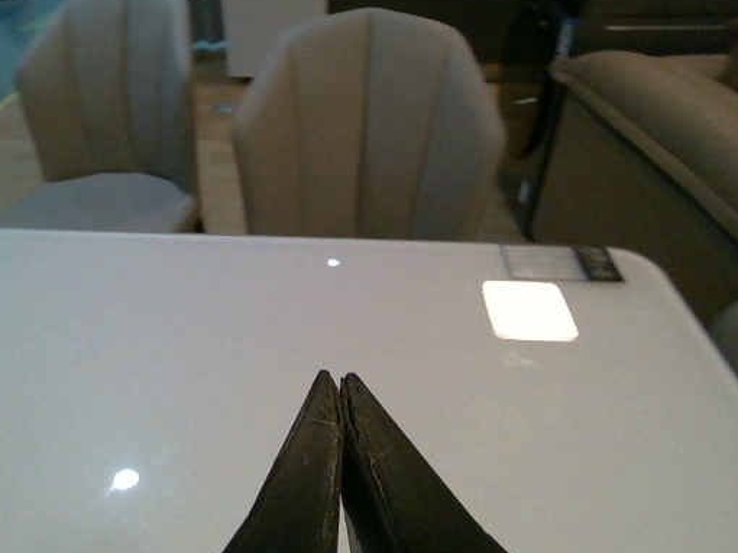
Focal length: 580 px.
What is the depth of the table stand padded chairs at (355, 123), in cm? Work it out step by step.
True span ≈ 42.9 cm
Endpoints: (233, 122), (502, 126)
Span in the image = √((502 − 233)² + (126 − 122)²) = 269 px
Depth = focal length × true span ÷ span in the image = 580 × 42.9 ÷ 269 = 92.5 cm
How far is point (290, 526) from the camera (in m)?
0.07
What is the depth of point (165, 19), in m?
1.17
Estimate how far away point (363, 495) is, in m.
0.08
